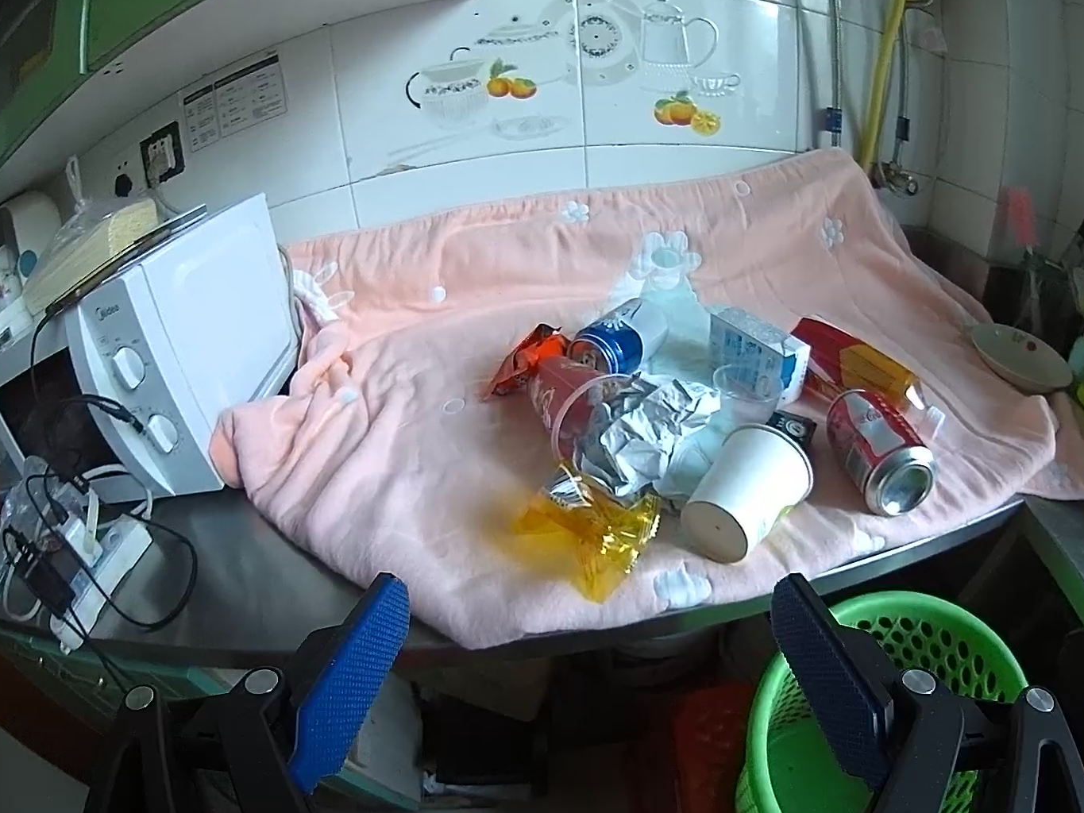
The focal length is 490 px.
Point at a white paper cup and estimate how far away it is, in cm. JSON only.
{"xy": [746, 491], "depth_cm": 30.1}
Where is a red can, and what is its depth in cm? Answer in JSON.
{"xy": [881, 452], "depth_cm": 31.3}
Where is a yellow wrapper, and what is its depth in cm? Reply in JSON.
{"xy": [587, 523], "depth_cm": 29.0}
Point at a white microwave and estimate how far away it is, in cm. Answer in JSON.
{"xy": [174, 352], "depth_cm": 31.5}
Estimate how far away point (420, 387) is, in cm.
51.6
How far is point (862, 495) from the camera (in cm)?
34.8
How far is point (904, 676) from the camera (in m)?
0.067
